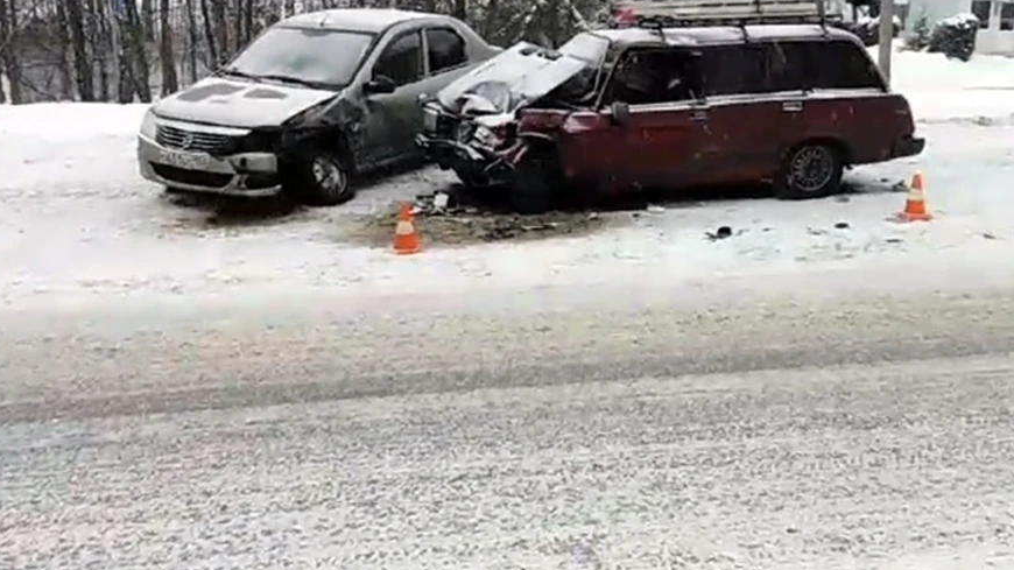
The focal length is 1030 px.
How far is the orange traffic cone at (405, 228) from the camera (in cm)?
810.2
